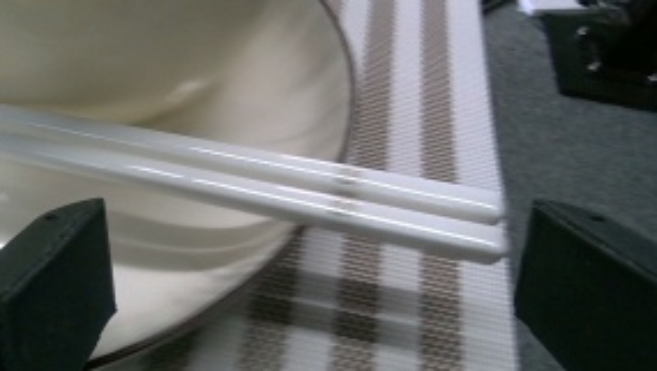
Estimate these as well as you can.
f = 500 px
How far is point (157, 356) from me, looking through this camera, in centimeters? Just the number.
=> 11.8
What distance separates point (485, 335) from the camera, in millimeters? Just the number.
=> 137
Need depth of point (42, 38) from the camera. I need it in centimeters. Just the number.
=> 9.3
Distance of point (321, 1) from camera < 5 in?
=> No.
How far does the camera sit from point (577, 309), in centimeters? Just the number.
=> 8.6
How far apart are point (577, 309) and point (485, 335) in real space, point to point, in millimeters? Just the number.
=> 55
